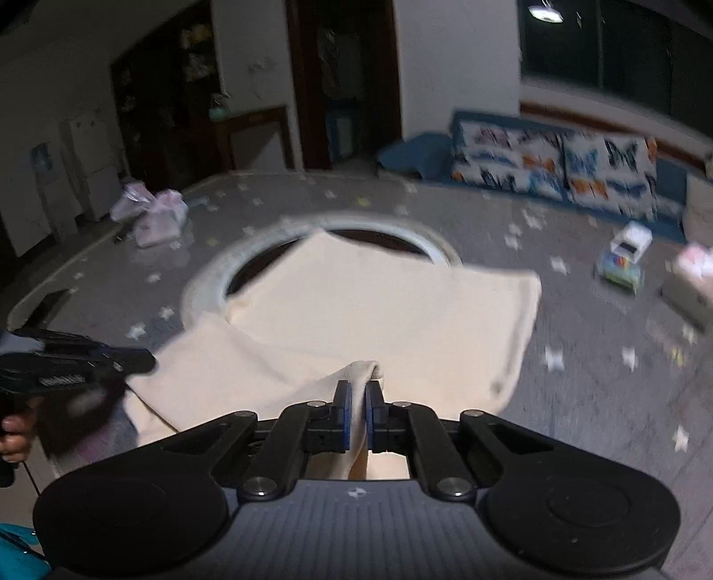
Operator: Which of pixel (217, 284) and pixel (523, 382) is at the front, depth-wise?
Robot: pixel (523, 382)
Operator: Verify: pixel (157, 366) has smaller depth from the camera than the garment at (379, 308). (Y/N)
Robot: Y
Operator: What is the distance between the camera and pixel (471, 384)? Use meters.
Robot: 0.226
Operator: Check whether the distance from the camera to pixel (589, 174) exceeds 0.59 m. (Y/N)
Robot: Y
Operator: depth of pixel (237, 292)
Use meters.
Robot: 0.360
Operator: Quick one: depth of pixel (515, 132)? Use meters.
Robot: 1.534
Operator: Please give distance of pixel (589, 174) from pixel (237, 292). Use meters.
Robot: 1.888
